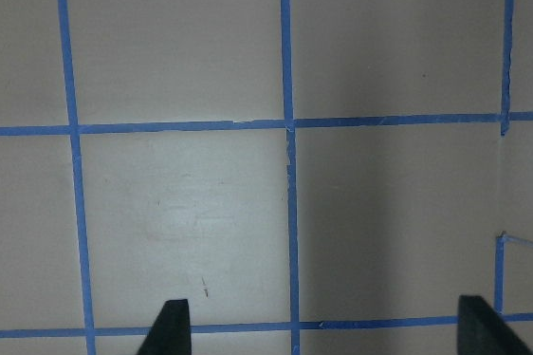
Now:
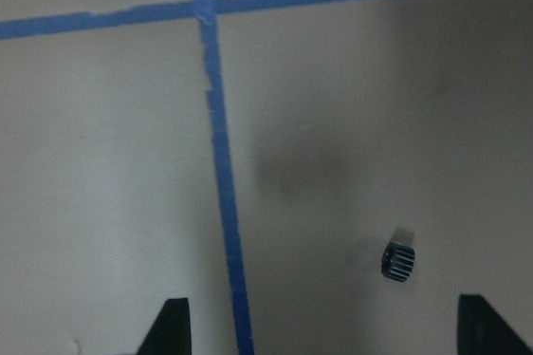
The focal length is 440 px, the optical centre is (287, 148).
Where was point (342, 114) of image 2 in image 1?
[354, 181]
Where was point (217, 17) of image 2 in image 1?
[296, 129]
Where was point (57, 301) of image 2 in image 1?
[193, 267]
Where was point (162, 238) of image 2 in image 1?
[254, 238]
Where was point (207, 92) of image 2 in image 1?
[286, 165]
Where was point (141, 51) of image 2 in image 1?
[255, 142]
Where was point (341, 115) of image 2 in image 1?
[353, 182]
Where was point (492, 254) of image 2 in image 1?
[427, 262]
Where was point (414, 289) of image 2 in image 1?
[384, 277]
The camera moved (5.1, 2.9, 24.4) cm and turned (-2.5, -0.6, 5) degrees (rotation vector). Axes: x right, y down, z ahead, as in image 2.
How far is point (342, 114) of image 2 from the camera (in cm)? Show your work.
In image 1: (354, 181)
Lens distortion: small
With the camera's turn undone = (354, 181) rotated by (2.5, 0.6, -5) degrees = (360, 156)
Parallax in y = 156 - 114 = 42 px
Pixels from centre = 156 - 148 = 8 px
Depth = (focal length * move down - pixels from centre * move ahead) / parallax = (440 * 2.9 - 8 * 24.4) / 42 = (1276 - 195.2) / 42 = 1080.8 / 42 = 25.7 cm
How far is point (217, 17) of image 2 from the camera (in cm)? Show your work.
In image 1: (296, 129)
Lens distortion: small
With the camera's turn undone = (296, 129) rotated by (2.5, 0.6, -5) degrees = (298, 109)
Parallax in y = 109 - 17 = 92 px
Pixels from centre = 109 - 148 = -39 px
Depth = (focal length * move down - pixels from centre * move ahead) / parallax = (440 * 2.9 - (-39) * 24.4) / 92 = (1276 - (-951.6)) / 92 = 2227.6 / 92 = 24.2 cm
